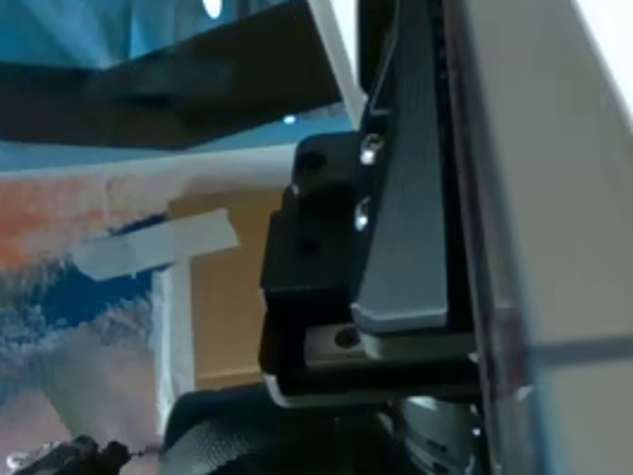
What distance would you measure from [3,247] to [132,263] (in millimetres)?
157

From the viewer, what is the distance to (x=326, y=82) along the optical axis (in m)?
0.833

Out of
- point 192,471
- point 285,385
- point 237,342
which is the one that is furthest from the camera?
point 237,342

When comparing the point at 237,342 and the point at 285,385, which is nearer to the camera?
the point at 285,385

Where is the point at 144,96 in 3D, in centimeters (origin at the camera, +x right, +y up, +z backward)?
(-17.6, 15.0, -86.6)

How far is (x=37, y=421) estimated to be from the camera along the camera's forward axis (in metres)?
0.942

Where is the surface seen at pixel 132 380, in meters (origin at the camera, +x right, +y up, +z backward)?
(-0.198, -0.159, -0.934)

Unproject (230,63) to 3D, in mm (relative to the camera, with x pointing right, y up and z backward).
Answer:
(-82, 175, -798)

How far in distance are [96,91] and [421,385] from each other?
76.3 centimetres

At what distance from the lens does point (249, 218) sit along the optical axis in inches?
37.72

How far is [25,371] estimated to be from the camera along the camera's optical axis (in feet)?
3.146

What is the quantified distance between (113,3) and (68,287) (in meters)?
0.391

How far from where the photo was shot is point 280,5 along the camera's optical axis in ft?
2.305

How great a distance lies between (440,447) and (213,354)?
75.0cm

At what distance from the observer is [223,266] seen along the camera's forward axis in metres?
0.945

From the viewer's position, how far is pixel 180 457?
23.1cm

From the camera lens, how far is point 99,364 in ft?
3.104

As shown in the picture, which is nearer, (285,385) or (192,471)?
(285,385)

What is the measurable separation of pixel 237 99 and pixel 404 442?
706 millimetres

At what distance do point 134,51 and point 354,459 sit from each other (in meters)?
0.633

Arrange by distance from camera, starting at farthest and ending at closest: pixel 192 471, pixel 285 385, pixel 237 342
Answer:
1. pixel 237 342
2. pixel 192 471
3. pixel 285 385

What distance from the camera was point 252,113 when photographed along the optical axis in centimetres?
90.3
